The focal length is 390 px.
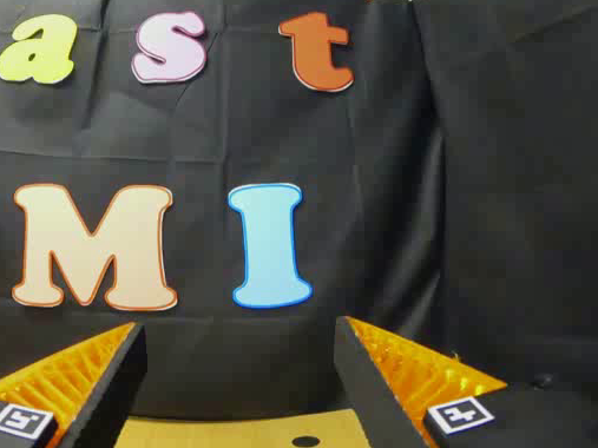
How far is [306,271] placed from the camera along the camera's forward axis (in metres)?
0.794

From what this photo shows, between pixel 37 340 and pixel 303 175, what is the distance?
72.0cm

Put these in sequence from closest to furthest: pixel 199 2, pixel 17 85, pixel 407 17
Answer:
1. pixel 17 85
2. pixel 199 2
3. pixel 407 17

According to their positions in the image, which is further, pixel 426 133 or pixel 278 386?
pixel 426 133

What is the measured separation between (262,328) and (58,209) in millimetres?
508

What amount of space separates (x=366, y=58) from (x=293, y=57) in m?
0.208

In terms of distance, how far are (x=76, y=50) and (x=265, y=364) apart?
0.944 m

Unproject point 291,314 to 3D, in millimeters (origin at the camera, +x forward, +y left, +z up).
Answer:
(779, 10, -218)

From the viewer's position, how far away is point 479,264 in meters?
0.796

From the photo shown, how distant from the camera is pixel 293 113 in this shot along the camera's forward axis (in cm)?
82.9

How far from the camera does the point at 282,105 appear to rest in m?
0.825

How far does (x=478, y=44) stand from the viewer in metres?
0.766

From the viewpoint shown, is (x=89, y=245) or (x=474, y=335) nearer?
(x=89, y=245)

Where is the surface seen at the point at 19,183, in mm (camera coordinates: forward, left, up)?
(639, 591, 72)

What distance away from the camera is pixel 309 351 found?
786 millimetres

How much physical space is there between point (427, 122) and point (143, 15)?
2.669 ft

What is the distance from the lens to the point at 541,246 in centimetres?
65.0

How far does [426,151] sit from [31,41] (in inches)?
42.43

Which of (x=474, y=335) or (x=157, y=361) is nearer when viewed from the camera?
(x=157, y=361)

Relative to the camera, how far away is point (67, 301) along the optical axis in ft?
2.153

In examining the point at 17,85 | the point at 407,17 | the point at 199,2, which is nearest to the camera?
the point at 17,85

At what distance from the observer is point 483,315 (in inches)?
30.37

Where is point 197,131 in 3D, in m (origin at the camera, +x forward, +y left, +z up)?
(0.771, 0.219, 0.225)
